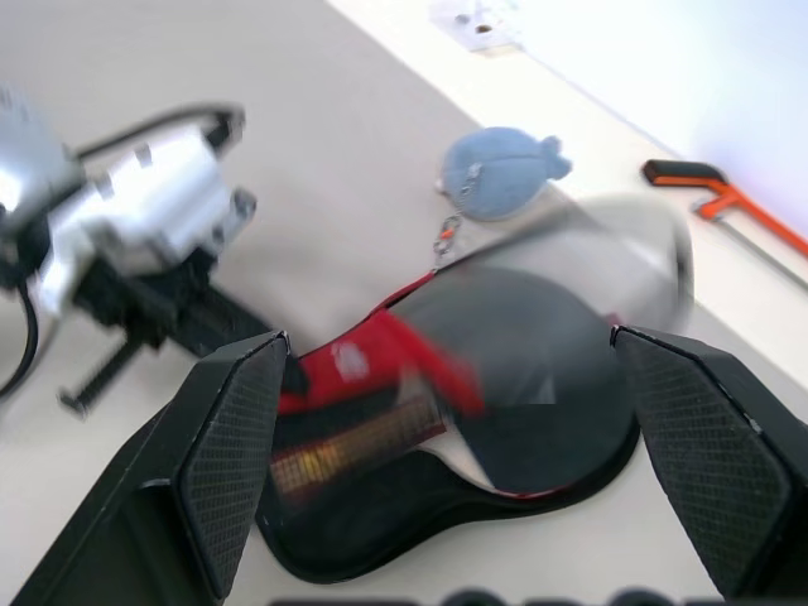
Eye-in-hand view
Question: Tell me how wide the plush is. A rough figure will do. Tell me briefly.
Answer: About 0.08 m, judging by the image.

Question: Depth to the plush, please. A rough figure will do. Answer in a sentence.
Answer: It's 0.41 m away.

